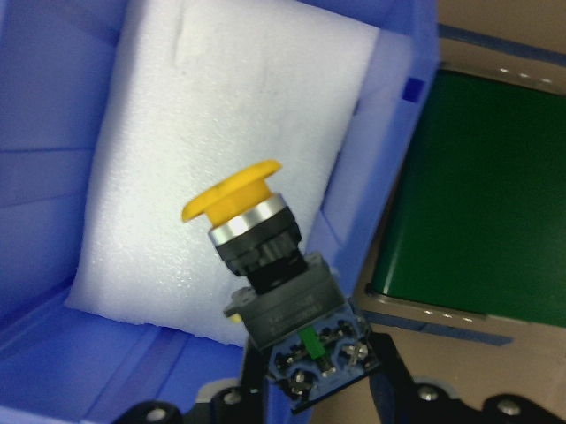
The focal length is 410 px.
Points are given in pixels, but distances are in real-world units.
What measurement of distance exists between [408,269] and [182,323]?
0.18 meters

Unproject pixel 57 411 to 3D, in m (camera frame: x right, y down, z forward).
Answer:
(-0.128, 0.110, 0.227)

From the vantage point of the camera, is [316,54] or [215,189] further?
[316,54]

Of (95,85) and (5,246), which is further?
(95,85)

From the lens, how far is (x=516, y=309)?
317mm

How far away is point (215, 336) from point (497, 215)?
0.23 metres

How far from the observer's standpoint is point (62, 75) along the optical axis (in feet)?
0.78

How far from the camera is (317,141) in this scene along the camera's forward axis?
28.7 cm

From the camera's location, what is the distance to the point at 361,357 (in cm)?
13.4

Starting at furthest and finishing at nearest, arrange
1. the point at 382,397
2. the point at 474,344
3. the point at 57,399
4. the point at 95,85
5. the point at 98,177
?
the point at 474,344 > the point at 98,177 > the point at 95,85 > the point at 57,399 > the point at 382,397

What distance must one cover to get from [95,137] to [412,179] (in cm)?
22.5

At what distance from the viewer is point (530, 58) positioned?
0.954 feet

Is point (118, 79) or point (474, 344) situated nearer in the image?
point (118, 79)

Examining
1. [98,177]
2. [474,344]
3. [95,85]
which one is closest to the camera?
[95,85]

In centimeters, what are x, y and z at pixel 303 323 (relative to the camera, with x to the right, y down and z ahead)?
(0.4, 3.6, 13.4)

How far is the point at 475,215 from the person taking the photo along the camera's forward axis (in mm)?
300

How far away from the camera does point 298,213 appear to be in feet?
0.98

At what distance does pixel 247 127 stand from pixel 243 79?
3.2cm

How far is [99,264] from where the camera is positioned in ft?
1.00

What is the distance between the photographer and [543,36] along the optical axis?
11.33 inches

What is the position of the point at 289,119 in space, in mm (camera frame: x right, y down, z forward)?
(-1, -64, 284)

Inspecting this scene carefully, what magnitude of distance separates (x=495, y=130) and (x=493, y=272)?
0.345ft

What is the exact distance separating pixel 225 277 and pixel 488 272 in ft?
0.65
